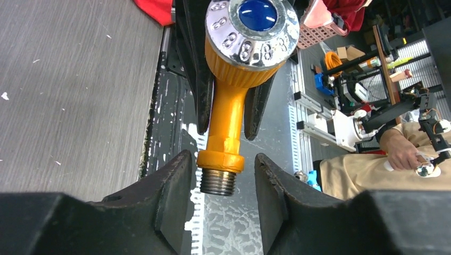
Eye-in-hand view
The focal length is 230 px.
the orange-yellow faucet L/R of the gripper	Right
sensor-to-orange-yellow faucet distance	87mm
